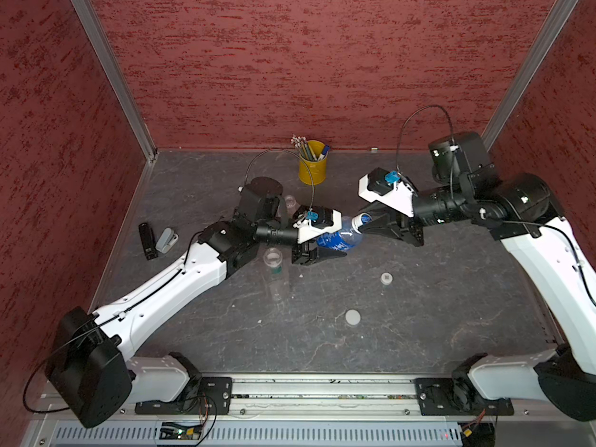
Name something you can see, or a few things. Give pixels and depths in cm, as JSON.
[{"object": "aluminium mounting rail", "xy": [237, 397], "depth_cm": 76.5}, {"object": "flat white bottle cap", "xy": [353, 317], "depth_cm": 86.7}, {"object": "grey small stapler", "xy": [168, 239], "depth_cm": 97.1}, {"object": "perforated cable tray", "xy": [298, 435], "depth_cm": 71.6}, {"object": "pencils bundle in cup", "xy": [302, 145], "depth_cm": 101.6}, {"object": "black stapler", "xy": [147, 238], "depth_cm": 97.1}]
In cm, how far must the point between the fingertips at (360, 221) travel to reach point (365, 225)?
3.0
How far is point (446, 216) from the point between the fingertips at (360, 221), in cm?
15.1
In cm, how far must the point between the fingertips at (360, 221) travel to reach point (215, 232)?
25.3
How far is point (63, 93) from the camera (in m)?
0.817
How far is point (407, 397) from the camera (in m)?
0.767
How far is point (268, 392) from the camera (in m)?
0.768
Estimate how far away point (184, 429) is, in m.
0.728
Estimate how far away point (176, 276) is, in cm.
49.2
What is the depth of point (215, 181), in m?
1.151
